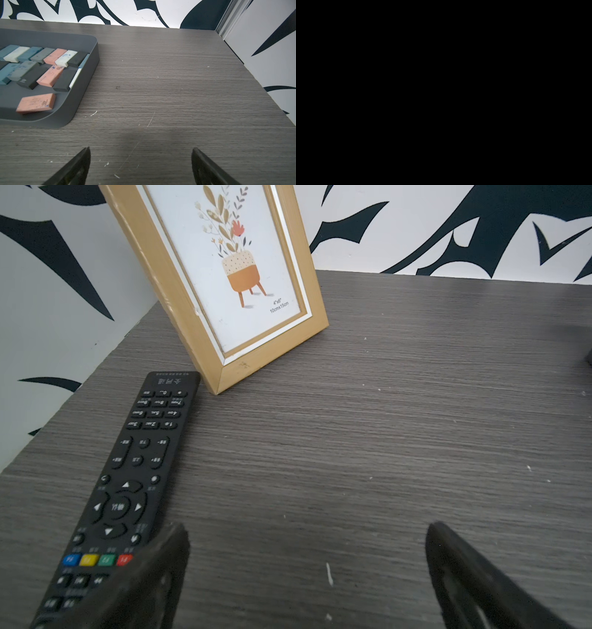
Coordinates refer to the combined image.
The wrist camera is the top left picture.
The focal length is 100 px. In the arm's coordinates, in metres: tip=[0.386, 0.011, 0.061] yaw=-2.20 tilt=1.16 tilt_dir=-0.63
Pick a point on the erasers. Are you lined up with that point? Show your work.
Erasers: pixel (36, 103)
Where the gripper would land if it went straight down: (143, 162)
Gap right in the image ≈ -0.169 m
Gap up in the image ≈ 0.067 m
Image right, in the arm's axes = (cos(yaw), sin(yaw)) = (cos(-2.20), sin(-2.20)) = (-0.589, -0.808)
Image up, in the arm's axes = (-sin(yaw), cos(yaw)) = (0.808, -0.589)
Move = gap right · image right + gap up · image up = -0.169 · (-0.589, -0.808) + 0.067 · (0.808, -0.589) = (0.154, 0.097) m
Goal = tip + move = (0.386, 0.011) + (0.154, 0.097) = (0.540, 0.108) m
Length of the move = √(0.154² + 0.097²) = 0.182 m
Lined up (within 0.02 m)? 0.182 ≥ 0.02, so no
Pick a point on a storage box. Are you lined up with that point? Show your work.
Storage box: pixel (77, 105)
Where the gripper would land if it went straight down: (143, 162)
Gap right in the image ≈ -0.109 m
Gap up in the image ≈ 0.069 m
Image right, in the arm's axes = (cos(yaw), sin(yaw)) = (cos(-2.20), sin(-2.20)) = (-0.589, -0.808)
Image up, in the arm's axes = (-sin(yaw), cos(yaw)) = (0.808, -0.589)
Move = gap right · image right + gap up · image up = -0.109 · (-0.589, -0.808) + 0.069 · (0.808, -0.589) = (0.120, 0.047) m
Goal = tip + move = (0.386, 0.011) + (0.120, 0.047) = (0.506, 0.058) m
Length of the move = √(0.120² + 0.047²) = 0.129 m
Lined up (within 0.02 m)? 0.129 ≥ 0.02, so no
